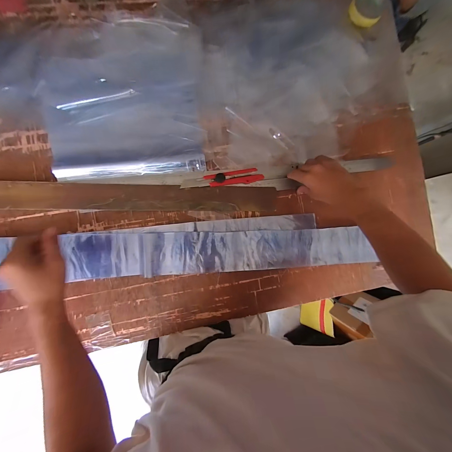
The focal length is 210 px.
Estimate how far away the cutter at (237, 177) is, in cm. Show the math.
Edges: (208, 183), (263, 175)
Physical span across the line of sight ≈ 12.3 cm
Apparent span = √((263 - 208)² + (183 - 175)²) = 56 px
Distance = focal length · physical span / apparent span = 210 · 12.3 / 56 = 46.1 cm
